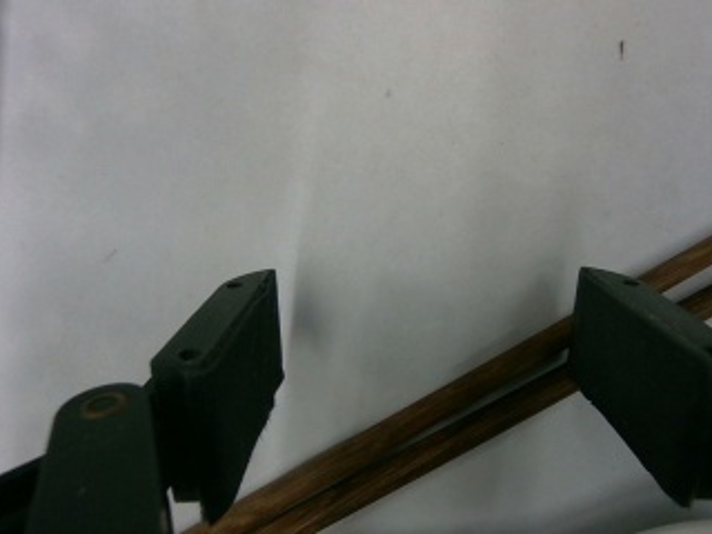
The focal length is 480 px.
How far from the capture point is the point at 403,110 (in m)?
0.109

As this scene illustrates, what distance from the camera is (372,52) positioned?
0.109 meters

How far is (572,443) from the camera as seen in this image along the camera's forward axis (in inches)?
4.32

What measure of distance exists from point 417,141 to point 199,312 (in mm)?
61

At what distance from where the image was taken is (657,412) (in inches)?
2.63

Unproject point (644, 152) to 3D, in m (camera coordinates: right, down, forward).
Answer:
(0.064, -0.025, 0.102)

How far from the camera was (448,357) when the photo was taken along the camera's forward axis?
0.112 meters

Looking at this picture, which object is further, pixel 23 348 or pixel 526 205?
pixel 23 348

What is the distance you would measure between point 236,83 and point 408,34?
0.041 metres

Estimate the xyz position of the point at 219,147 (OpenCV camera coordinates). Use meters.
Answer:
(-0.032, -0.028, 0.116)

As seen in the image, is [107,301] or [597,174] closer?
[597,174]

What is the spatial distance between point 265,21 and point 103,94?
0.141 ft

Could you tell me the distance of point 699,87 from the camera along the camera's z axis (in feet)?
0.324

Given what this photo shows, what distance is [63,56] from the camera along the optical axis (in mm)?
120

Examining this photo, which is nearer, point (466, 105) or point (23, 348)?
point (466, 105)

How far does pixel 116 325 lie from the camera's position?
0.124m

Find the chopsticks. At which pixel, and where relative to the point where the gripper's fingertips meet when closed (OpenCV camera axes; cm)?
[475, 390], offset (1.0, 2.1, -0.2)
